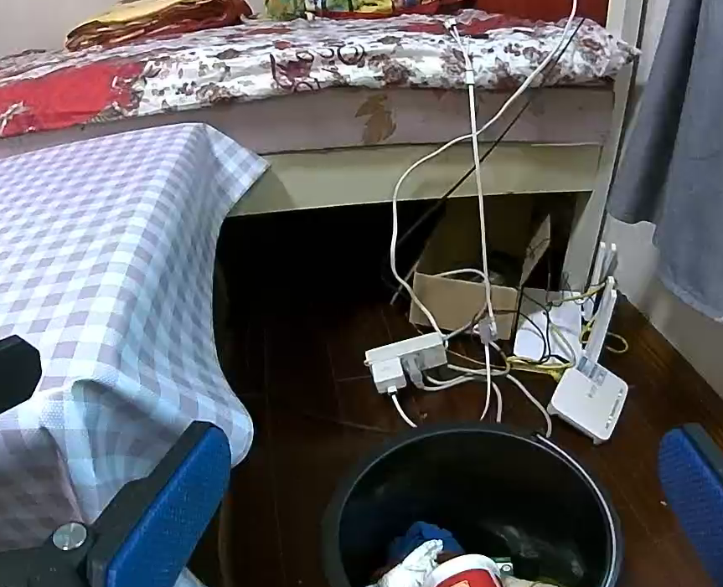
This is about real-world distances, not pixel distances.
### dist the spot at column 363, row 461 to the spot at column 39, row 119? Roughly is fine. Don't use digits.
Sixty-seven centimetres.

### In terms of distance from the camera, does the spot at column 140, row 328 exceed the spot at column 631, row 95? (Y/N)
N.

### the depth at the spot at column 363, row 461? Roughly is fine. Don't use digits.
Forty-four centimetres.

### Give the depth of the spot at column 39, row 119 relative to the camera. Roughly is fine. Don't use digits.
Sixty-four centimetres.

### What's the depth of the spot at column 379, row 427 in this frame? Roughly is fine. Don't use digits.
Seventy-nine centimetres.

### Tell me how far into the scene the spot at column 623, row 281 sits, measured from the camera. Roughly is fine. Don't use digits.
Ninety-three centimetres.

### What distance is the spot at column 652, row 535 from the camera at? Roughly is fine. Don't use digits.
Fifty-seven centimetres.

